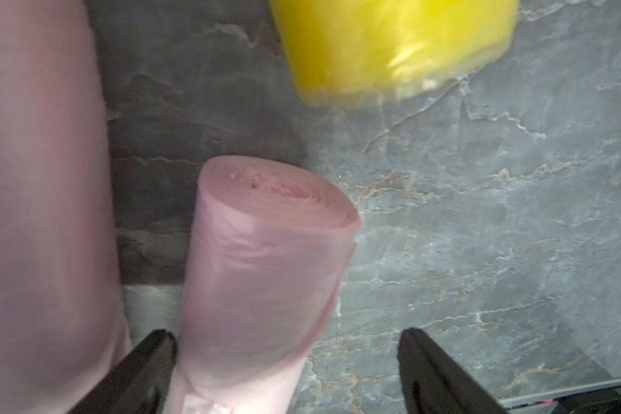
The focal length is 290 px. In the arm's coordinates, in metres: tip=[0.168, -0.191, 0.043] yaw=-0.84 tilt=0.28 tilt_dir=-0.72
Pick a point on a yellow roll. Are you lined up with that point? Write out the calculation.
Yellow roll: at (390, 11)
Where the gripper would land: (281, 344)
Gap right in the image ~ 0.014 m
Gap up in the image ~ 0.089 m
Image right, in the arm's axes = (cos(yaw), sin(yaw)) = (cos(-0.84), sin(-0.84)) = (0.667, -0.745)
Image up, in the arm's axes = (-sin(yaw), cos(yaw)) = (0.745, 0.667)
Move = gap right * image right + gap up * image up = 0.014 * (0.667, -0.745) + 0.089 * (0.745, 0.667) = (0.076, 0.049) m
Goal = tip + move = (0.168, -0.191) + (0.076, 0.049) = (0.244, -0.142) m
Distance to move = sqrt(0.076**2 + 0.049**2) = 0.090 m
Lined up (within 0.02 m)? 0.090 >= 0.02, so no
